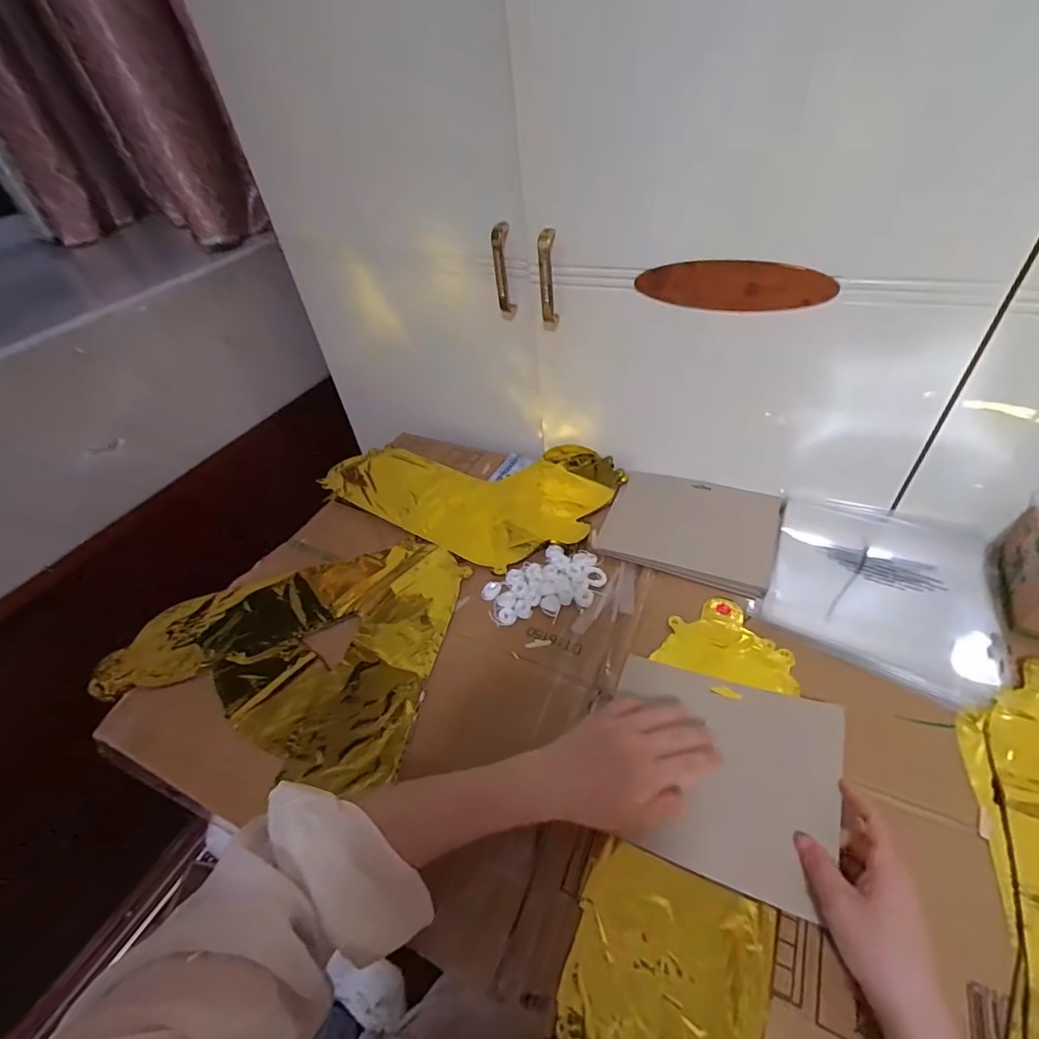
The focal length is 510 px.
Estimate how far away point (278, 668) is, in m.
0.573
